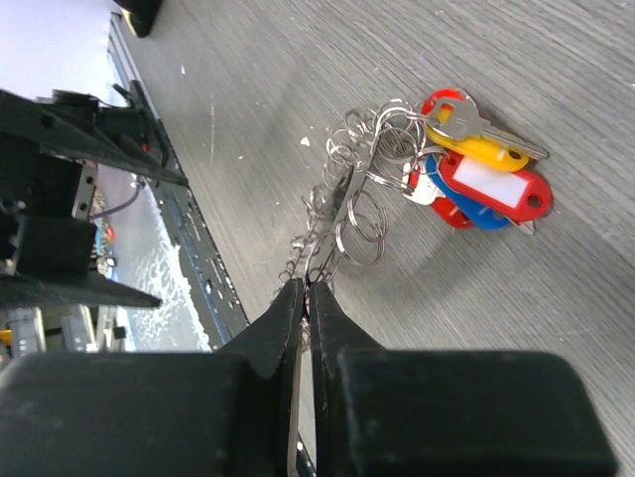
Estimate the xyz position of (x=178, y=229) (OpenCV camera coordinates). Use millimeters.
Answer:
(-185, -19, 536)

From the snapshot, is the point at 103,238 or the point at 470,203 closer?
the point at 470,203

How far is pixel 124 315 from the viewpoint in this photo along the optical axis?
0.864m

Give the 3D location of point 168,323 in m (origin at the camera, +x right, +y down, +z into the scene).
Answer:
(-0.226, 0.126, 0.610)

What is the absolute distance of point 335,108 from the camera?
0.272 meters

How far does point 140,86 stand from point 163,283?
1.062 ft

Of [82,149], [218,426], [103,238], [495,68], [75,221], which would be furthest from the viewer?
[103,238]

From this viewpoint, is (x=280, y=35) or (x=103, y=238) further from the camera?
(x=103, y=238)

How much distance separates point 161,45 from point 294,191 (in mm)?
377

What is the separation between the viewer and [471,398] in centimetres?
3.2

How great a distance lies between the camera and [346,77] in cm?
26.1

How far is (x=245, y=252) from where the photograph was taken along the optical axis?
39.5 centimetres

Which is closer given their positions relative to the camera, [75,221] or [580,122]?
[580,122]

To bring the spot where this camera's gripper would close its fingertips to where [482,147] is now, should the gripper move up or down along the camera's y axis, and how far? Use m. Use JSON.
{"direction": "up", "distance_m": 0.060}

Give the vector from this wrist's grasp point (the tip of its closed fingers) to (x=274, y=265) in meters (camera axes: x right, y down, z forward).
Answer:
(-0.032, 0.003, 0.204)

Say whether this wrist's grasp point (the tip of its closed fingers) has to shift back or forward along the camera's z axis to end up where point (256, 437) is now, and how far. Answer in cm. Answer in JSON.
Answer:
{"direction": "back", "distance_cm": 9.2}

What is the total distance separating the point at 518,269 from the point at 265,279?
0.235 metres

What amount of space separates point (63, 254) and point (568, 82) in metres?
0.304

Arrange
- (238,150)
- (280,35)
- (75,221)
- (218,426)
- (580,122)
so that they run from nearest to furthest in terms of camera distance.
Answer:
(218,426) → (580,122) → (75,221) → (280,35) → (238,150)

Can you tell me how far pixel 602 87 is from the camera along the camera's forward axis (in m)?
0.151

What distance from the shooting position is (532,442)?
30mm

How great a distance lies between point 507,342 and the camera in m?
0.189

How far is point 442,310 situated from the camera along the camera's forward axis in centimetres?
21.8

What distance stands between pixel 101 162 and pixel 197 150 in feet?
0.806

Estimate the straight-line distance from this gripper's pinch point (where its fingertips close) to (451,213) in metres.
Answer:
0.094

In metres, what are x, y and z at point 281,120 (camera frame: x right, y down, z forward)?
(-0.026, -0.102, 0.326)
